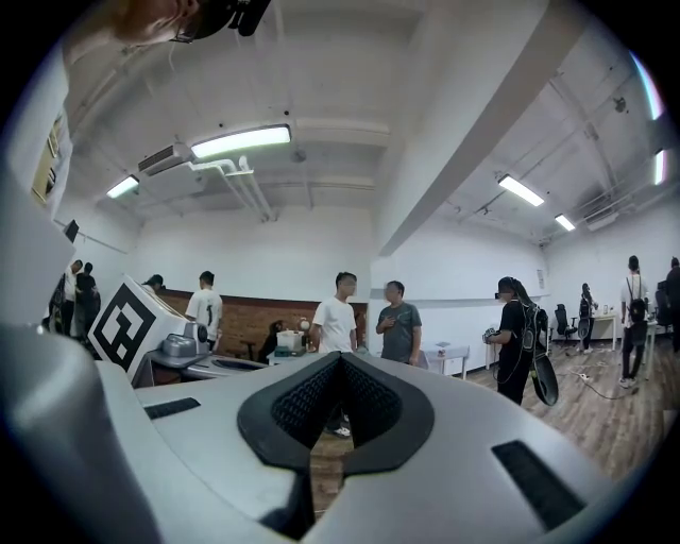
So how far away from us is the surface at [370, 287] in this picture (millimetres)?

~2263 millimetres

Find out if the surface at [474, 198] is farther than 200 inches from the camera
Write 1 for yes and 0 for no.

0

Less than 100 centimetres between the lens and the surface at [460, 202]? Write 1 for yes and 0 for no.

0

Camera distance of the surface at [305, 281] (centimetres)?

~225.6 centimetres

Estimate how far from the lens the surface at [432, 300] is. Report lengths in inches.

~94.1 inches

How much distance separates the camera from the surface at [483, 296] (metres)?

~2.499 metres

